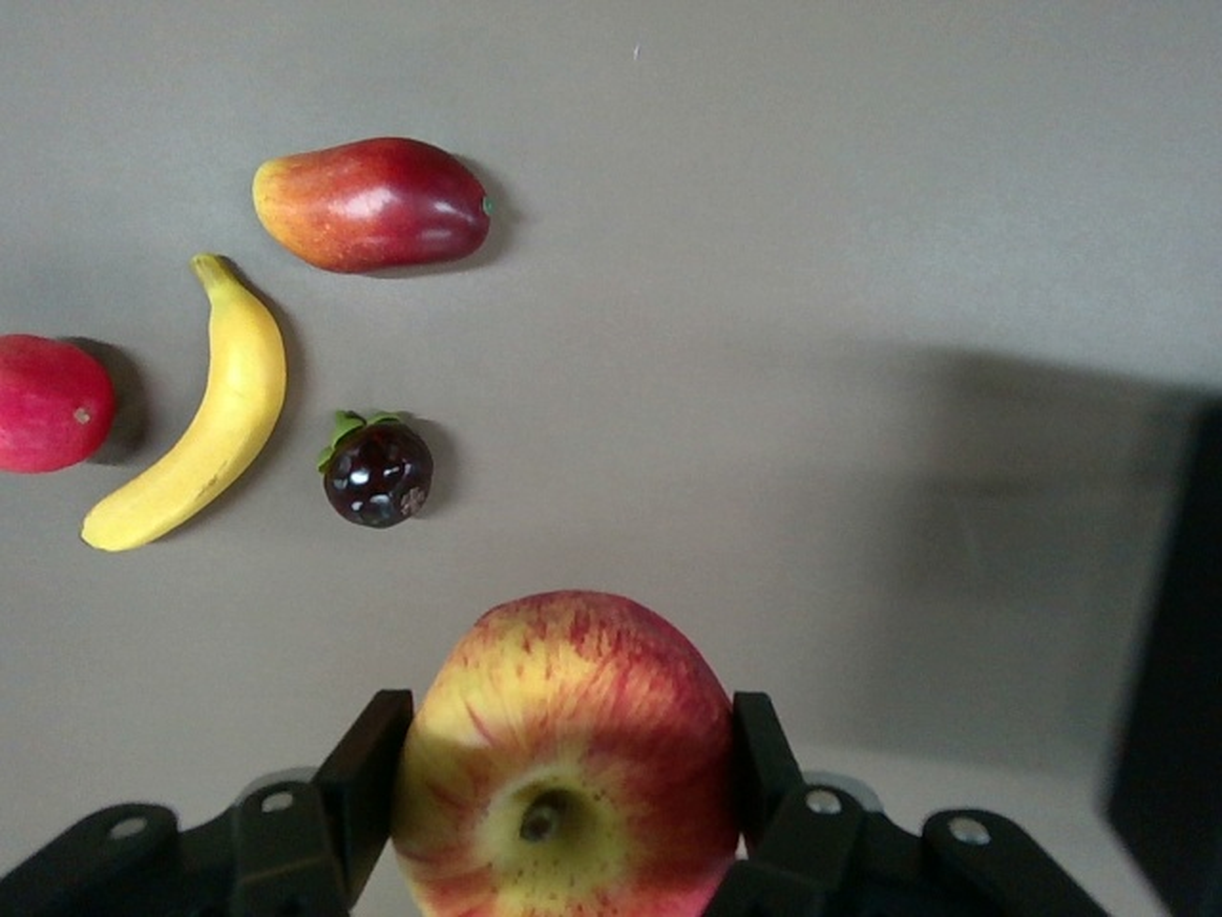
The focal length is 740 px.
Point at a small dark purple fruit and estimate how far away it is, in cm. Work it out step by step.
Position in the image: (375, 467)
Opposite edges: (373, 526), (378, 413)
Apparent size = sqrt((378 - 373)^2 + (526 - 413)^2) = 113 px
Real size: about 6.4 cm
Distance from the camera = focal length * real size / apparent size = 740 * 6.4 / 113 = 41.9 cm
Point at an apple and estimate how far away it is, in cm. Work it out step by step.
Position in the image: (562, 784)
Opposite edges: (403, 753), (730, 753)
Apparent size = 730 - 403 = 327 px
Real size: about 5.8 cm
Distance from the camera = focal length * real size / apparent size = 740 * 5.8 / 327 = 13.1 cm
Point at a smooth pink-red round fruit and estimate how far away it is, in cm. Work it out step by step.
Position in the image: (58, 392)
Opposite edges: (58, 341), (58, 469)
Apparent size = 469 - 341 = 128 px
Real size: about 7.0 cm
Distance from the camera = focal length * real size / apparent size = 740 * 7.0 / 128 = 40.5 cm
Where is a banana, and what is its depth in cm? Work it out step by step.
Position in the image: (226, 434)
Opposite edges: (152, 540), (253, 294)
Apparent size = sqrt((253 - 152)^2 + (540 - 294)^2) = 266 px
Real size: about 15.8 cm
Distance from the camera = focal length * real size / apparent size = 740 * 15.8 / 266 = 44.0 cm
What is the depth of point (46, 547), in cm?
47.0
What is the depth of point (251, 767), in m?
0.506
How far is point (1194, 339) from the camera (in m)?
0.413
